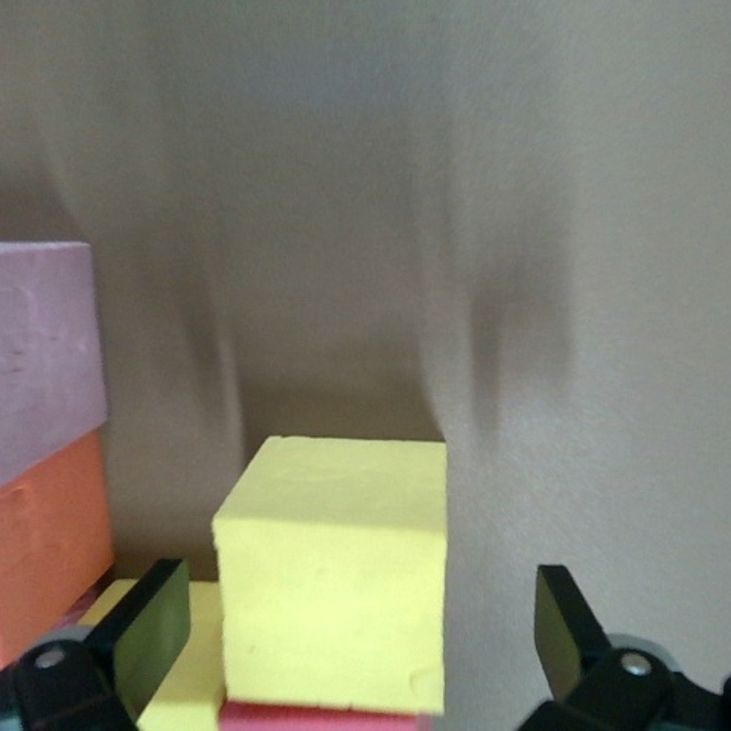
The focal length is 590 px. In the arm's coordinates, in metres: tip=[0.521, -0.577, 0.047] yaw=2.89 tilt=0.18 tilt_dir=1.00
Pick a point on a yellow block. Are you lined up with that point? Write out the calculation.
Yellow block: at (329, 532)
Spot straight below the gripper: (363, 595)
Error right in the picture ~ -0.007 m
Error up in the picture ~ 0.026 m
Picture right, in the arm's axes = (cos(yaw), sin(yaw)) = (cos(2.89), sin(2.89)) = (-0.969, 0.249)
Picture up, in the arm's axes = (-sin(yaw), cos(yaw)) = (-0.249, -0.969)
Move = error right * picture right + error up * picture up = -0.007 * (-0.969, 0.249) + 0.026 * (-0.249, -0.969) = (0.000, -0.027) m
Target = tip + move = (0.521, -0.577) + (0.000, -0.027) = (0.521, -0.604) m
Distance to move = sqrt(0.000**2 + (-0.027)**2) = 0.027 m
Lined up (within 0.02 m)? 0.027 >= 0.02, so no
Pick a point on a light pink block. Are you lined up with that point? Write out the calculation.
Light pink block: at (5, 357)
Spot straight below the gripper: (363, 595)
Error right in the picture ~ -0.097 m
Error up in the picture ~ 0.067 m
Picture right, in the arm's axes = (cos(yaw), sin(yaw)) = (cos(2.89), sin(2.89)) = (-0.969, 0.249)
Picture up, in the arm's axes = (-sin(yaw), cos(yaw)) = (-0.249, -0.969)
Move = error right * picture right + error up * picture up = -0.097 * (-0.969, 0.249) + 0.067 * (-0.249, -0.969) = (0.077, -0.089) m
Target = tip + move = (0.521, -0.577) + (0.077, -0.089) = (0.598, -0.666) m
Distance to move = sqrt(0.077**2 + (-0.089)**2) = 0.118 m
Lined up (within 0.02 m)? 0.118 >= 0.02, so no
